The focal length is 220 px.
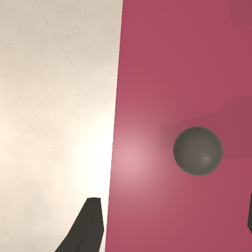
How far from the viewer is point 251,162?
216mm

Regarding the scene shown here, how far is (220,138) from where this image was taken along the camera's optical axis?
204 mm

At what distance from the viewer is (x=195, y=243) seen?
0.218 meters

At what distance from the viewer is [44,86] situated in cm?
16.6

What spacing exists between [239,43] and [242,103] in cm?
5.5

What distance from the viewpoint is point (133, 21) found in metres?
0.171

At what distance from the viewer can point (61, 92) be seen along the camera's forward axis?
168 millimetres

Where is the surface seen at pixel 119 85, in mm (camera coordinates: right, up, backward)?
(-4, 32, -177)

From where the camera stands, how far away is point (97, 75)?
0.561 feet

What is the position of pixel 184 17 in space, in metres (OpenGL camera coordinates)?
(0.049, 0.090, -0.177)

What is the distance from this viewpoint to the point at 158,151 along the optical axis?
19.4 cm
